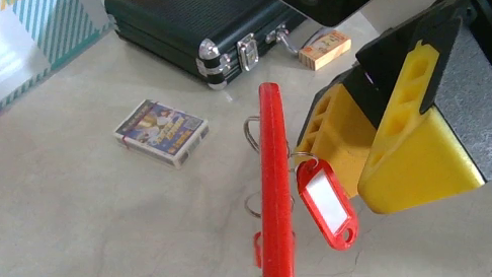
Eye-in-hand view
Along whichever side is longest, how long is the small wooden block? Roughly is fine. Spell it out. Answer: Sixty-four millimetres.
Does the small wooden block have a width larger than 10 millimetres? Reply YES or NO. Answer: YES.
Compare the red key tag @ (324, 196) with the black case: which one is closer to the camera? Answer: The red key tag.
